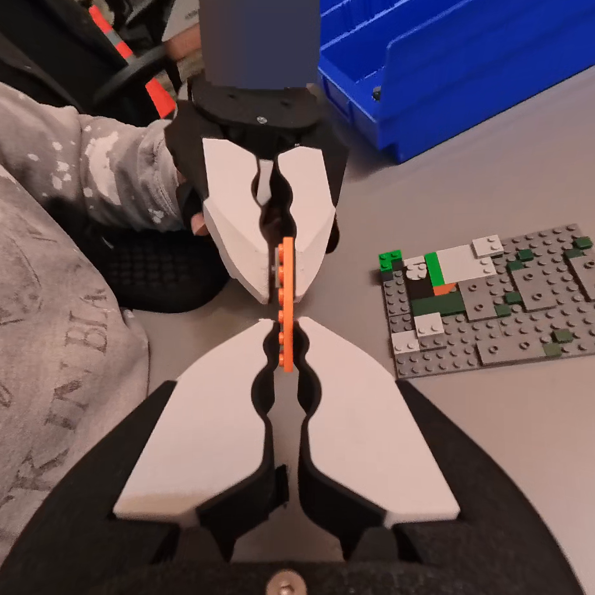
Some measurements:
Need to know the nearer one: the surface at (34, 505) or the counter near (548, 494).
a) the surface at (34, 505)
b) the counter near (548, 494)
b

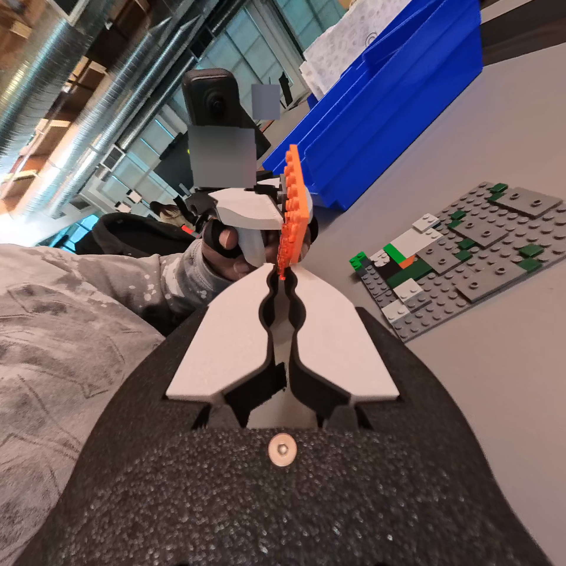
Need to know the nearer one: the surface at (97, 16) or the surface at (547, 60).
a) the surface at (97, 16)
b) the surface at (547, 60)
b

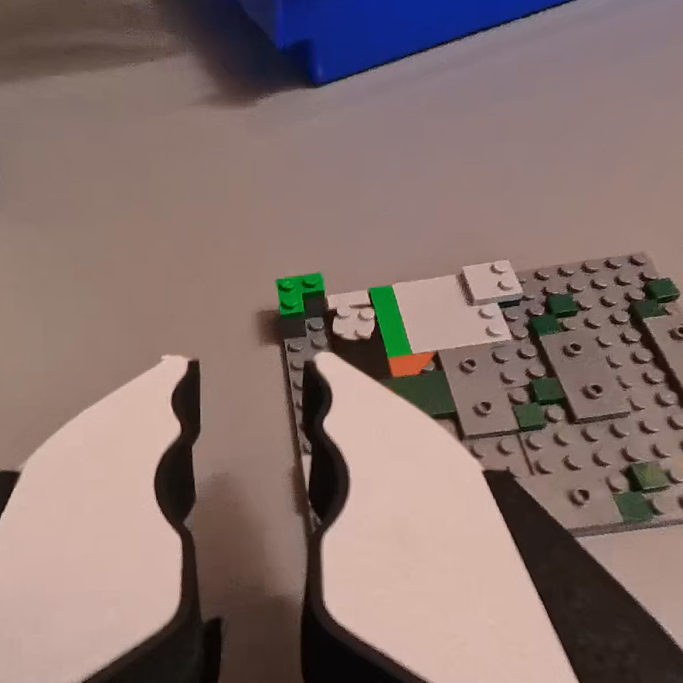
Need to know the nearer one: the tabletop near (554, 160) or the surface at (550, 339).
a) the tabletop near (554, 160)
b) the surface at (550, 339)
b

